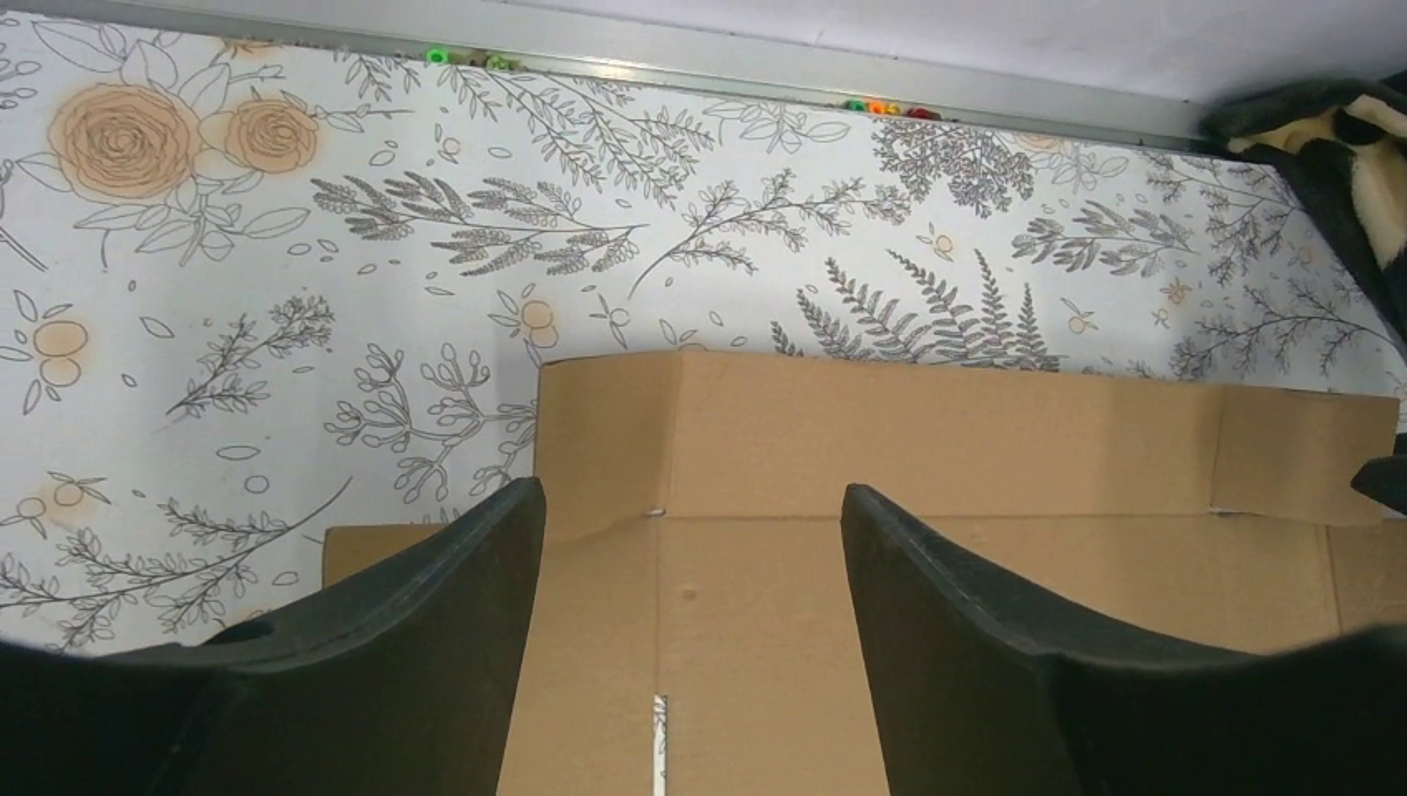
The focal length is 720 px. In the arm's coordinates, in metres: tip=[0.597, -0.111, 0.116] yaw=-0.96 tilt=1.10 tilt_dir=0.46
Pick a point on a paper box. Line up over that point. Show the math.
Paper box: pixel (1155, 493)
Spot straight below the gripper: (620, 517)
Offset right in the picture ≈ 0.241 m
Offset up in the picture ≈ 0.014 m
Picture right, in the arm's axes = (cos(yaw), sin(yaw)) = (cos(-0.96), sin(-0.96)) = (0.574, -0.819)
Picture up, in the arm's axes = (-sin(yaw), cos(yaw)) = (0.819, 0.574)
Move = offset right × picture right + offset up × picture up = 0.241 × (0.574, -0.819) + 0.014 × (0.819, 0.574) = (0.150, -0.189) m
New position = tip + move = (0.597, -0.111) + (0.150, -0.189) = (0.747, -0.300) m
Distance to move = √(0.150² + (-0.189)²) = 0.241 m
Already lined up (within 0.02 m)? 0.241 ≥ 0.02, so no
